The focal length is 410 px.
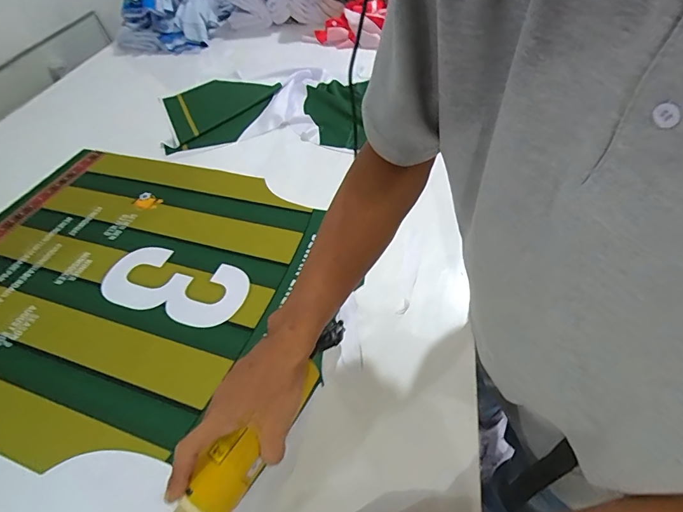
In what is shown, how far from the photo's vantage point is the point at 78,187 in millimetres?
859

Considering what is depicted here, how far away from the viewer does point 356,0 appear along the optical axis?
4.068ft

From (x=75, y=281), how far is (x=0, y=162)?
2.723 ft

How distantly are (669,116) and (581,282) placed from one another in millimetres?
120

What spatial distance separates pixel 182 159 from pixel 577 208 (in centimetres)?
84.5

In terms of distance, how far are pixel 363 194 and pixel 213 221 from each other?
464 millimetres

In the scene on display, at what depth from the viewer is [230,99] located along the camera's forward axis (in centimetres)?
110.4

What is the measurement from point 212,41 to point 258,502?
127.9cm

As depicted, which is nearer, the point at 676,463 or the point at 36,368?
the point at 676,463

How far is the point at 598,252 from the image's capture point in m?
0.246

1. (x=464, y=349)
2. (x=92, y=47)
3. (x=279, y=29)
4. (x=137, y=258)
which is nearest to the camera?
(x=464, y=349)

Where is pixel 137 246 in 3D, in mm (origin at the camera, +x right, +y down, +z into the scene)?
(-366, -19, 744)

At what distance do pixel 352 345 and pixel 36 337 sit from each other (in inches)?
18.62

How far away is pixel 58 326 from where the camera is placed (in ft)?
2.076

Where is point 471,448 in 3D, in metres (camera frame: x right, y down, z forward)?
(0.147, 0.215, 0.468)

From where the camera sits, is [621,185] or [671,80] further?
[621,185]

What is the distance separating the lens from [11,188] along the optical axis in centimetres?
131.5

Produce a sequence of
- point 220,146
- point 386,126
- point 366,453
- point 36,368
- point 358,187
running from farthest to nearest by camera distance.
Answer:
point 220,146, point 36,368, point 366,453, point 358,187, point 386,126

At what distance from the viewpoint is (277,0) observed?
1.235 metres

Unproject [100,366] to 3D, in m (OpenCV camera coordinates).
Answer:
(-0.334, 0.152, 0.583)

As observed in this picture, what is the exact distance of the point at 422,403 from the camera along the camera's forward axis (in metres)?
0.509

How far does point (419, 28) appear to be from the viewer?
29.4 cm

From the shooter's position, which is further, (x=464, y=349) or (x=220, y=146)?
(x=220, y=146)
